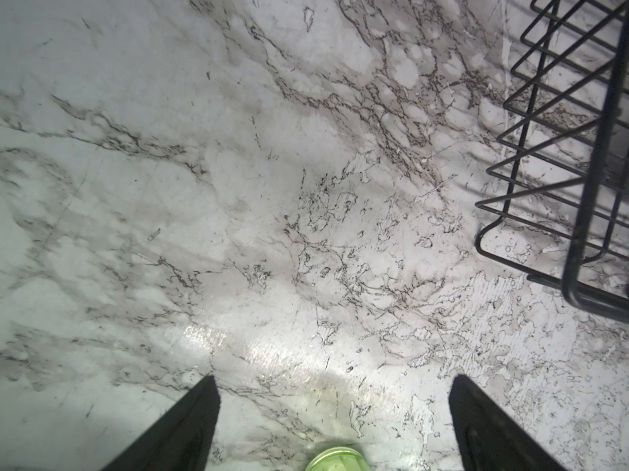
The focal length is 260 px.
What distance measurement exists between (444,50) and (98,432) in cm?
38.0

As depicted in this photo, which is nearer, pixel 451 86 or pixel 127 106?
pixel 127 106

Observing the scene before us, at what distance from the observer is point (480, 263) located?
0.746 ft

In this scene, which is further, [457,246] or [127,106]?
[457,246]

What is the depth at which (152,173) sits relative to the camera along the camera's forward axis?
0.193 metres

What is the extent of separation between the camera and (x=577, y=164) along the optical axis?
0.236 m

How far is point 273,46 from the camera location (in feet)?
0.652

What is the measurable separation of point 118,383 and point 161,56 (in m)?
0.216

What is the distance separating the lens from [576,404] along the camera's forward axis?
0.248m

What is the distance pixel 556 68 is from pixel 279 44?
0.248 metres

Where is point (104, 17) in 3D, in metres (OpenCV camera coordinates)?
(-0.136, -0.133, 0.186)

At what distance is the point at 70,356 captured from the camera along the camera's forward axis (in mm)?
191

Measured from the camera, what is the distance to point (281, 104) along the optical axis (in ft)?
0.660

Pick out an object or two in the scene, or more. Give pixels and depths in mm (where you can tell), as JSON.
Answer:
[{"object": "shorter green cup", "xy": [337, 458]}, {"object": "dish rack", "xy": [580, 244], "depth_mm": 102}]

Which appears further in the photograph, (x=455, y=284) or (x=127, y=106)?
(x=455, y=284)

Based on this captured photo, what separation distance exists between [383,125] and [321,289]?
0.133 m

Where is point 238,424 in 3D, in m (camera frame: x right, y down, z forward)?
(-0.059, 0.138, 0.207)

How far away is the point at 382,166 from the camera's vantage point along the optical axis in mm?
213
